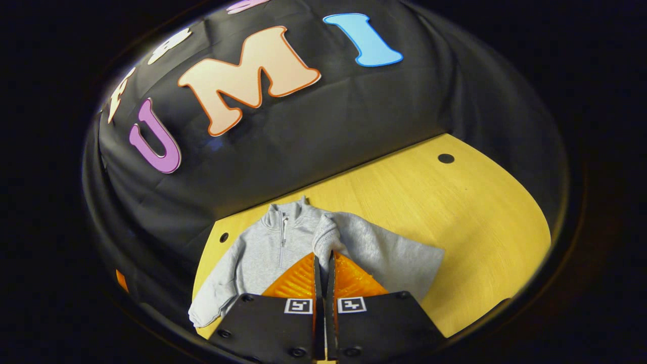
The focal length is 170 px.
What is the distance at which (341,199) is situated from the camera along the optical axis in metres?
0.474

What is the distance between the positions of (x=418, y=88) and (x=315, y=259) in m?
0.604

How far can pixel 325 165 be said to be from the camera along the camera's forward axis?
536 millimetres

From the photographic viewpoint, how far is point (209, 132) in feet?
1.275

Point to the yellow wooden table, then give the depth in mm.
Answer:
(455, 212), 279 mm

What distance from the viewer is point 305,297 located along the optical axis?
0.071 meters

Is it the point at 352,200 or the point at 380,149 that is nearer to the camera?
the point at 352,200

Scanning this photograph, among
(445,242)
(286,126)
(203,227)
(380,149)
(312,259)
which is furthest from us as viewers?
(203,227)

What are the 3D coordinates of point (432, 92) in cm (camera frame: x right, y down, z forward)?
(38.6, -38.0, 38.2)

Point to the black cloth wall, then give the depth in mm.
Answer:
[354, 111], 430 mm

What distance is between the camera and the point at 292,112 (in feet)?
1.364

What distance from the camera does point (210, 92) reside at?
0.310m

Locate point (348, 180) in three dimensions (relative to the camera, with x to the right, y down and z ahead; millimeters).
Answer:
(79, -21, 531)

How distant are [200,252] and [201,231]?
0.127m

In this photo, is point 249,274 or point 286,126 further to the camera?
point 286,126

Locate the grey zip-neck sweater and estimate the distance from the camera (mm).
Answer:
(263, 247), 404 mm

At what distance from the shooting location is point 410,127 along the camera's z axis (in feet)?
1.536

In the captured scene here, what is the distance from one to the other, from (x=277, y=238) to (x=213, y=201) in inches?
14.57

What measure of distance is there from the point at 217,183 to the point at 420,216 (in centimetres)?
65.7

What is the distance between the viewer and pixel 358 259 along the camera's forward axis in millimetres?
156
